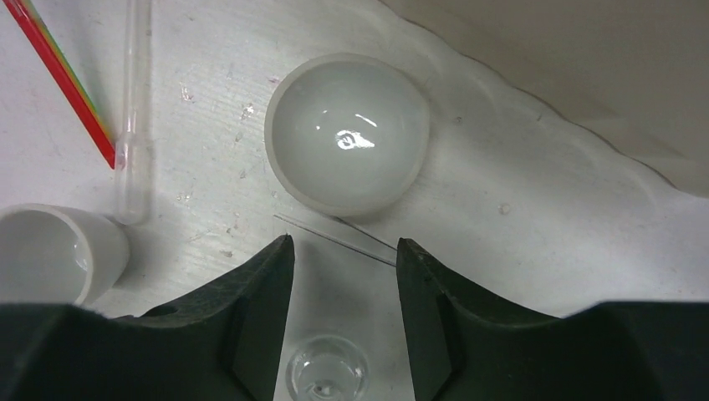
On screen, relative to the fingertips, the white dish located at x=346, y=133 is higher.
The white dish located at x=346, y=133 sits 52 mm from the gripper's fingertips.
